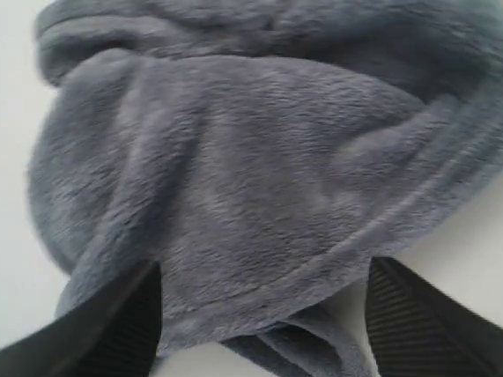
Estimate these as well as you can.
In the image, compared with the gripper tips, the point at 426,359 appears lower.
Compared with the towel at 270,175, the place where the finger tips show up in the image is lower.
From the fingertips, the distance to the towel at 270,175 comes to 9.1 cm.
